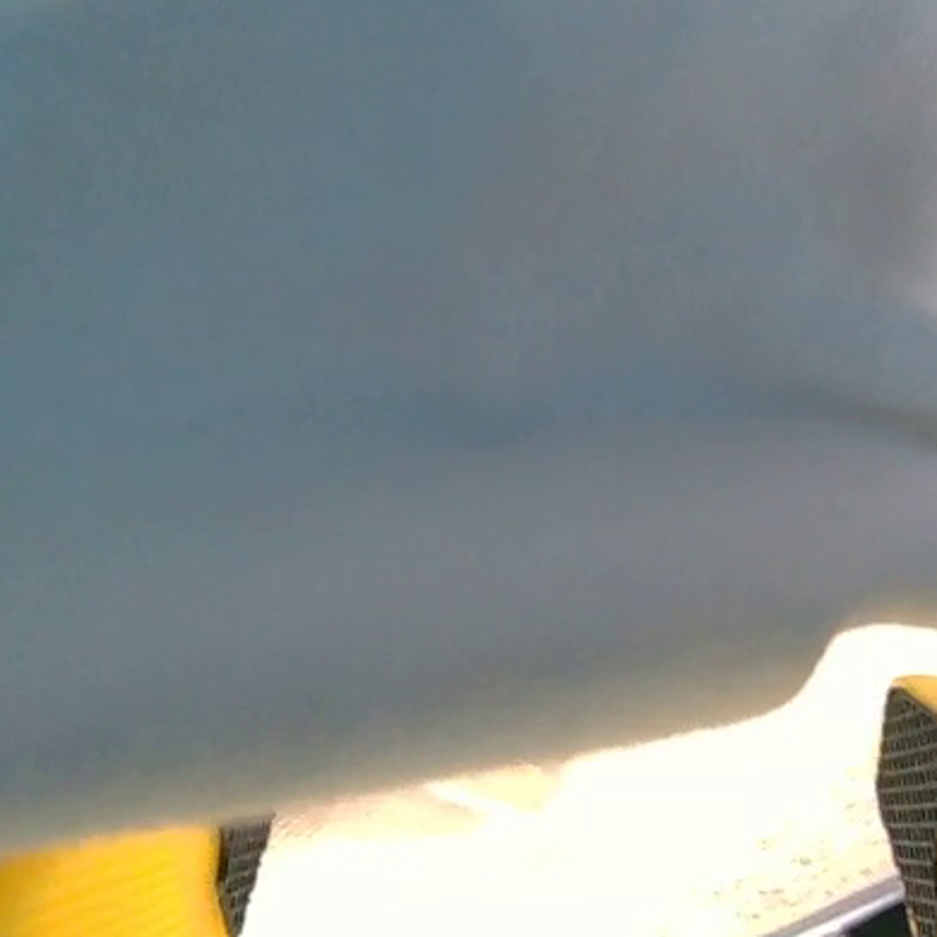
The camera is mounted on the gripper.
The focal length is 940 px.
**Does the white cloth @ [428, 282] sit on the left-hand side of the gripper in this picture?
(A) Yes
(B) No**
(A) Yes

